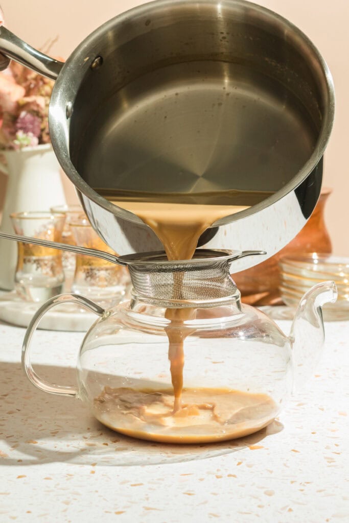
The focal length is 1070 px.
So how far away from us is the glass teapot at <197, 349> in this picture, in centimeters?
68.8 centimeters

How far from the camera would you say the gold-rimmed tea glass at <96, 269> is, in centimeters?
103.1 centimeters

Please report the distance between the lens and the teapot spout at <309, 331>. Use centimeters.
73.3 centimeters

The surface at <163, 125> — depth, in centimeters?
82.4 centimeters

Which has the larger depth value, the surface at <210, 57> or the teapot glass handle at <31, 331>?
the surface at <210, 57>

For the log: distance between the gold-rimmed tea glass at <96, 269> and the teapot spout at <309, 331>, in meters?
0.345 meters

